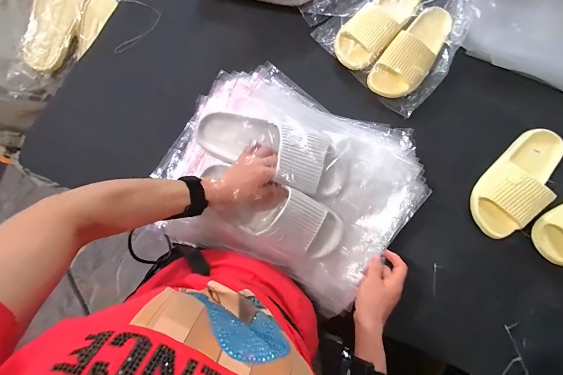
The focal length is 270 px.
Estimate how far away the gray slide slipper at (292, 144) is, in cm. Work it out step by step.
Edge pixels: (200, 119), (348, 178)
Actual size parallel to the image plane ≈ 27.8 cm
Size in pixels = √((348 - 200)² + (178 - 119)²) = 159 px
Distance from the camera = focal length · actual size / size in pixels = 270 · 27.8 / 159 = 47.2 cm
